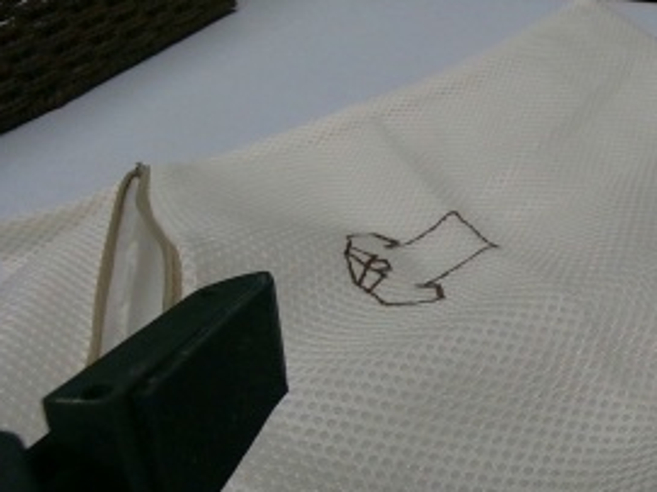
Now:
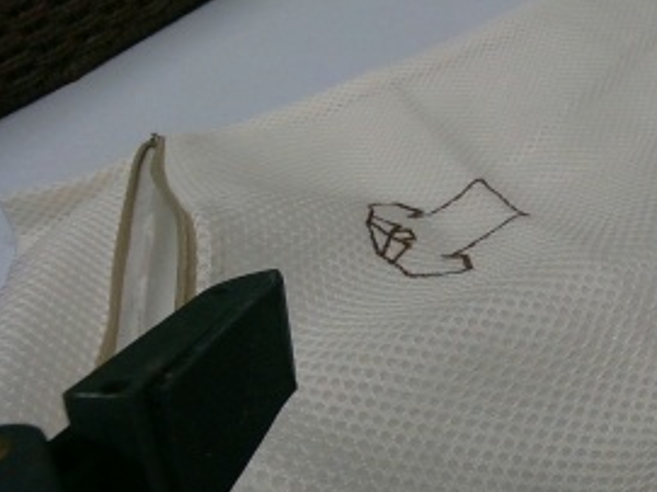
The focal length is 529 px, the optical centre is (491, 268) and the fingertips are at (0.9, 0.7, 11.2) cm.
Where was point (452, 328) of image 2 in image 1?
[423, 354]
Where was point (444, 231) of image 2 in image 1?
[419, 261]
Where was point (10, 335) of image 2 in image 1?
out of view
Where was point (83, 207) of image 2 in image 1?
[67, 234]
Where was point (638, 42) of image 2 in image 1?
[605, 83]
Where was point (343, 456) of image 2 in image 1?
[317, 477]
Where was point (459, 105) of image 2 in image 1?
[435, 140]
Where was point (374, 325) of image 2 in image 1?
[350, 352]
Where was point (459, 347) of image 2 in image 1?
[429, 373]
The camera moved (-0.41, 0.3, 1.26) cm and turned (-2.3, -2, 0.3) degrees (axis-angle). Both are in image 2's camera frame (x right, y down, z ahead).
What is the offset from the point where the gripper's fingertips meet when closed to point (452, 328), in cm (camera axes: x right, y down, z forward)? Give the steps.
Match in image 1: (423, 354)
Lens distortion: small
With the camera's turn undone = (423, 354) rotated by (2.3, 2, -0.3) degrees = (442, 332)
Parallax in x = 442 − 452 = -10 px
Pixels from centre = 442 − 491 = -49 px
Depth = (focal length × move right − pixels from centre × move ahead) ÷ parallax = (529 × (-0.41) − (-49) × 1.26) ÷ (-10) = (-216.89 − (-61.74)) ÷ (-10) = -155.15 ÷ (-10) = 15.5 cm
Right of the camera = (x − centre x) × depth ÷ focal length = (452 − 491) × 15.5 ÷ 529 = -1.1 cm
Down from the camera = (y − centre y) × depth ÷ focal length = (328 − 268) × 15.5 ÷ 529 = 1.8 cm
Offset = (right, down, depth) − fingertips = (-1.1, 1.8, 15.5) − (0.9, 0.7, 11.2) = (-2.0, 1.1, 4.3) cm
Would closing now pinch that exact spot? no
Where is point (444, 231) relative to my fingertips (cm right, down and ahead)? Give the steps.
Match in image 1: (419, 261)
Lens distortion: small
With the camera's turn undone = (419, 261) rotated by (2.3, 2, -0.3) degrees = (438, 240)
Parallax in y = 240 − 231 = 9 px, too small to triangulate
Estimated depth ≈ 21.3 cm
Right of the camera = (x − centre x) × depth ÷ focal length = (444 − 491) × 21.3 ÷ 529 = -1.9 cm
Down from the camera = (y − centre y) × depth ÷ focal length = (231 − 268) × 21.3 ÷ 529 = -1.5 cm
Offset = (right, down, depth) − fingertips = (-1.9, -1.5, 21.3) − (0.9, 0.7, 11.2) = (-2.8, -2.2, 10.1) cm
Would closing now pinch that exact spot? no
